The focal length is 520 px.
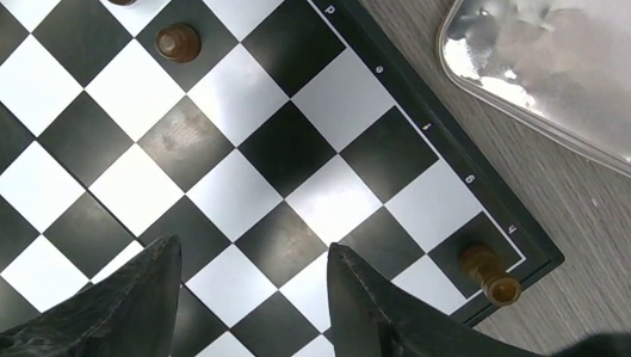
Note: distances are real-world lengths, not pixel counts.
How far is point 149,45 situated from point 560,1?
0.18 m

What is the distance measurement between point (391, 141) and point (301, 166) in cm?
4.1

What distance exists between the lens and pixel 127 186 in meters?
0.23

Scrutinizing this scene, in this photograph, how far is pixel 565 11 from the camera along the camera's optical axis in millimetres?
237

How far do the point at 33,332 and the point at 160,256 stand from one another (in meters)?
0.05

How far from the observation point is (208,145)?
0.23m

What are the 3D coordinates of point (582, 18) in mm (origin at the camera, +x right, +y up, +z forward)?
(115, 69, 238)

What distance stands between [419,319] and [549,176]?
0.19 m

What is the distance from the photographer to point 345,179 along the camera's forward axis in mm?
233

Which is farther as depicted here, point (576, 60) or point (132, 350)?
point (576, 60)

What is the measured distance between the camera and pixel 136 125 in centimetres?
22.1

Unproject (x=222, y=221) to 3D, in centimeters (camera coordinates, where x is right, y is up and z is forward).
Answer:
(-4.3, -2.0, 23.4)

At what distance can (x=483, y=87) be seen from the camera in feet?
0.80

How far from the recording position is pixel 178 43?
19.2 cm

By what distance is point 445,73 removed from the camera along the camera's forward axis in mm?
230

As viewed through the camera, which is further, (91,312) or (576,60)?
(576,60)

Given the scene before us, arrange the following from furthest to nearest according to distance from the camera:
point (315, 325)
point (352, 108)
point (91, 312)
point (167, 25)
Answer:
point (315, 325), point (352, 108), point (167, 25), point (91, 312)

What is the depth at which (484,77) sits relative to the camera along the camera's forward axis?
0.24m

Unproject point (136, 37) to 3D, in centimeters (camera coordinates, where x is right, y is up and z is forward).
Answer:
(-7.6, 5.9, 21.3)

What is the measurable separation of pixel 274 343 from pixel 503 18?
0.18 meters

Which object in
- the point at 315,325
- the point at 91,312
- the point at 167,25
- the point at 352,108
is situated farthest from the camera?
the point at 315,325

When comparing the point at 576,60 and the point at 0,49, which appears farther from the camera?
the point at 576,60

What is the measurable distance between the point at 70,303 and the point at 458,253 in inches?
7.51
